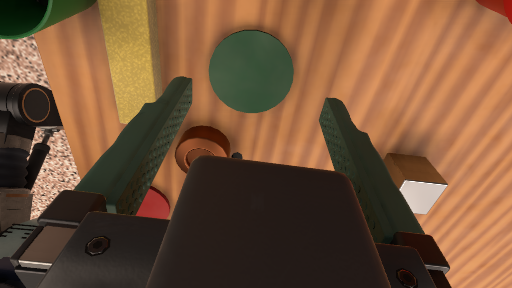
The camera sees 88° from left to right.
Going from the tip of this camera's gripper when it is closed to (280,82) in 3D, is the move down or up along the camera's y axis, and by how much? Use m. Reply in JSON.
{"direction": "up", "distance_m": 0.028}

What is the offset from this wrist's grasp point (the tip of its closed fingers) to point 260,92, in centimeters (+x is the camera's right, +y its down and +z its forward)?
(0.3, -2.0, 8.1)

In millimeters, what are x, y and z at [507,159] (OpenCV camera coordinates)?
(278, 17, 295)

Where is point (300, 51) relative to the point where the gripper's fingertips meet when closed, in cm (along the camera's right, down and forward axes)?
(3.7, -5.3, 6.6)

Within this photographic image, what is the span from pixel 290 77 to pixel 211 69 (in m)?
0.07

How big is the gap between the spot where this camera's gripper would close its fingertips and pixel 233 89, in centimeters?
8.6

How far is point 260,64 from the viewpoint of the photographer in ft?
0.76

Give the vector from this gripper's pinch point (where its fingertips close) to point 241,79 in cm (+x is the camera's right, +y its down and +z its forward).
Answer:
(-1.4, -3.1, 7.4)

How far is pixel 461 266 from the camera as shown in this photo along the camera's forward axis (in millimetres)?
413

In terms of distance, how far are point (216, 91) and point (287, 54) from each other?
0.237 ft

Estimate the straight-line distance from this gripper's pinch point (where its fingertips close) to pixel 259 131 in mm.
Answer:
114

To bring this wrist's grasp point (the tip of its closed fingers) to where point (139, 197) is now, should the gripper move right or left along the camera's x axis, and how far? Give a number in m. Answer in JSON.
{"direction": "left", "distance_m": 0.043}

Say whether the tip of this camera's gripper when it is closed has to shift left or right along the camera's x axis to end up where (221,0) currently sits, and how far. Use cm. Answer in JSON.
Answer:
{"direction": "left", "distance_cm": 2.9}

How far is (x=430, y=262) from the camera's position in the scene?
0.07 meters

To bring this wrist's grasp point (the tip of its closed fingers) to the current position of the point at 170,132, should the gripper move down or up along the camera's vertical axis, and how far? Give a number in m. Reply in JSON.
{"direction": "down", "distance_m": 0.022}

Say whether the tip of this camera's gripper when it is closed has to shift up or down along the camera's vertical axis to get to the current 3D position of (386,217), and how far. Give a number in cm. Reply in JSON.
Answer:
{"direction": "down", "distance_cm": 5.2}

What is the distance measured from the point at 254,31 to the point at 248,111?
0.07m

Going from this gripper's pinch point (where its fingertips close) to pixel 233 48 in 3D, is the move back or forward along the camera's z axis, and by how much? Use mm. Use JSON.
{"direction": "forward", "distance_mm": 59}

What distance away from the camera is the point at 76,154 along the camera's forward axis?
301mm

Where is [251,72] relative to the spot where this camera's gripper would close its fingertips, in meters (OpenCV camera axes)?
(-0.005, -0.036, 0.071)
